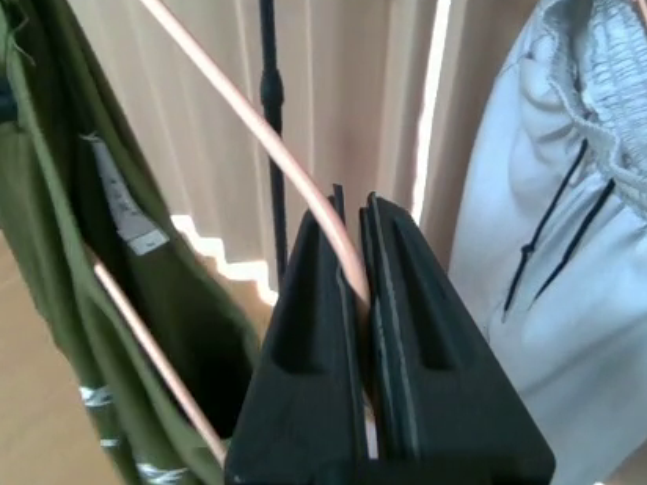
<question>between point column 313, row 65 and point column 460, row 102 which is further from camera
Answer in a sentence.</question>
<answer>My answer is point column 313, row 65.</answer>
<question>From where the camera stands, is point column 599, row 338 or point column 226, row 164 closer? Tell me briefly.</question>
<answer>Point column 599, row 338, it seems.</answer>
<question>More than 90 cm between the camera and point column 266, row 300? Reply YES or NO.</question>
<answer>YES</answer>
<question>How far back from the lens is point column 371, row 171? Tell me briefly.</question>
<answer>86.9 cm.</answer>
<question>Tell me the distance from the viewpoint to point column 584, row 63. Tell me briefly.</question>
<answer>Roughly 43.5 cm from the viewpoint.</answer>
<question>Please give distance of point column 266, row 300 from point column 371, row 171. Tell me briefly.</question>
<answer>73.1 cm or so.</answer>
